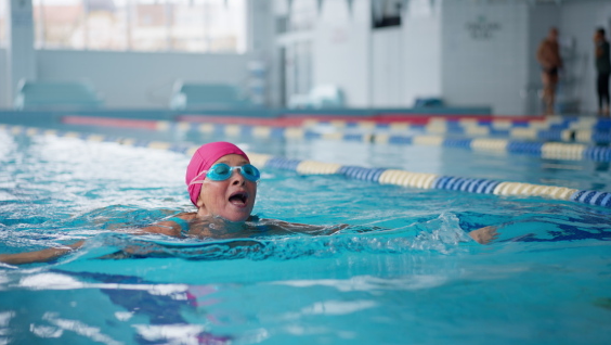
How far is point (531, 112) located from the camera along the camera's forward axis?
610 inches

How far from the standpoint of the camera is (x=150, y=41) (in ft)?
69.3

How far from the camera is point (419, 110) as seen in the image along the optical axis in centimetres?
1454

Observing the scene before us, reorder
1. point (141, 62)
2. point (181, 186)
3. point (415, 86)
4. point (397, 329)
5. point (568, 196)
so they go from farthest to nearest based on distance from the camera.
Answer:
1. point (141, 62)
2. point (415, 86)
3. point (181, 186)
4. point (568, 196)
5. point (397, 329)

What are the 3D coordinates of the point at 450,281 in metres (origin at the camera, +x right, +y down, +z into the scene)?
(0.45, 0.34, 2.20)

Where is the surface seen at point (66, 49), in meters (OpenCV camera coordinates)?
(-6.57, -3.38, 19.34)

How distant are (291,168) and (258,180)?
2.98 m

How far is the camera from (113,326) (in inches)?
72.8

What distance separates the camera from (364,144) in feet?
28.2

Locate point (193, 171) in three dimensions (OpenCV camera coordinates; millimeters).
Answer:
(-463, -2, 2908)

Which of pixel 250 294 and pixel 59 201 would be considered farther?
pixel 59 201

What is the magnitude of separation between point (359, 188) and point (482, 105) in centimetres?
1185

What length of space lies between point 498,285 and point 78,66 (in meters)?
19.1

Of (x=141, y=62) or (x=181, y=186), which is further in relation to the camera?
(x=141, y=62)

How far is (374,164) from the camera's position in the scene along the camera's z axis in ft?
20.9

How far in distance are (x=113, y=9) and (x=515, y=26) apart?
11150 mm

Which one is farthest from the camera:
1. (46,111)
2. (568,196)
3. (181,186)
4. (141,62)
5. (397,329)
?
(141,62)

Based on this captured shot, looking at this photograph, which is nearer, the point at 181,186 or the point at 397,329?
the point at 397,329

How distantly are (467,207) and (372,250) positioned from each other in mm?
1326

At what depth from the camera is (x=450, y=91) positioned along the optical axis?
1628 centimetres

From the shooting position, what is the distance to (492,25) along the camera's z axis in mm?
15596

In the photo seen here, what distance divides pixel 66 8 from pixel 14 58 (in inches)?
83.0

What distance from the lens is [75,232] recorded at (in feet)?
10.0
